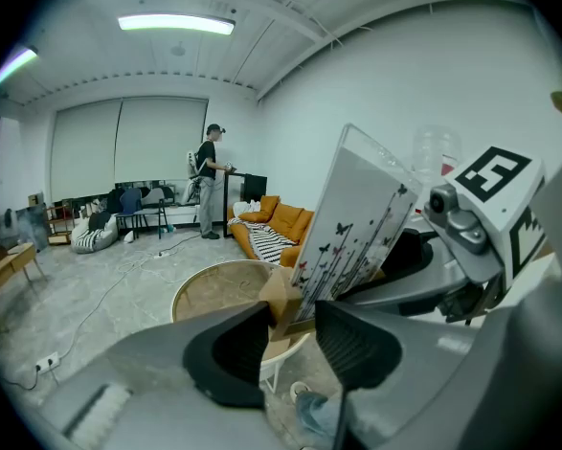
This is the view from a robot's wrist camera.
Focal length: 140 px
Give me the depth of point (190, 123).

It's 216.1 cm away.

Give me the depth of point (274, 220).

It's 169.3 cm away.

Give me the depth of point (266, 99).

It's 224.6 cm away.

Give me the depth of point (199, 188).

It's 203.4 cm away.

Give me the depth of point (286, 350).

It's 34.3 cm away.

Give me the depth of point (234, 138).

It's 242.5 cm away.

